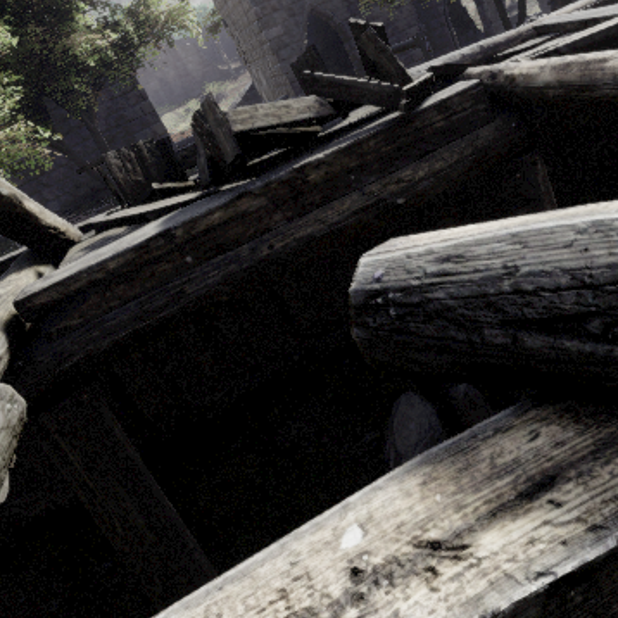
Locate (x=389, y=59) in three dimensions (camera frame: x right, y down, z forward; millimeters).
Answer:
(836, -2611, 5398)

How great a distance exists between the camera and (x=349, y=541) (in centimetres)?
119

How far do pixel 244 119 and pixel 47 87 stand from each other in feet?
33.0

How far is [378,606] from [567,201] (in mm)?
8709

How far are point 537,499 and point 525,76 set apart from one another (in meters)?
4.29

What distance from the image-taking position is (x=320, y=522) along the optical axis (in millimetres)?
1270

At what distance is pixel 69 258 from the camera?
5855 mm

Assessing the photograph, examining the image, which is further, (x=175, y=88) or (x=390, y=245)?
(x=175, y=88)

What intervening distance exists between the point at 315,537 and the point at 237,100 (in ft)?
118

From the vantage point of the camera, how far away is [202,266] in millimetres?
4725

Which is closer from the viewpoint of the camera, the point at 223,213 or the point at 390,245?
the point at 390,245

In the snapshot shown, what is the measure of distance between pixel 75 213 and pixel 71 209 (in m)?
1.77

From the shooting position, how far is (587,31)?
4.91 m

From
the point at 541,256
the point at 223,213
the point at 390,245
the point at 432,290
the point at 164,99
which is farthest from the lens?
the point at 164,99

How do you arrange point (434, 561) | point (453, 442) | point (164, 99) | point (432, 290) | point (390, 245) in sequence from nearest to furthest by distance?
point (434, 561)
point (453, 442)
point (432, 290)
point (390, 245)
point (164, 99)

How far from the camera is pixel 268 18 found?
18.9m

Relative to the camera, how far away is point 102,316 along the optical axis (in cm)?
469

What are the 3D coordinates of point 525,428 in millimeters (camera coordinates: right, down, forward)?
(483, 259, 1220)

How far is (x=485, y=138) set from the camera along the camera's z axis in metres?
4.90

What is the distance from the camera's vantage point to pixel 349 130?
230 inches

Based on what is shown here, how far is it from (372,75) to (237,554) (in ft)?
18.6

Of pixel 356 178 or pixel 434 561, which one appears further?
pixel 356 178

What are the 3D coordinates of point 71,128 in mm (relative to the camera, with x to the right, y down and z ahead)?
(-7705, -6053, 18553)
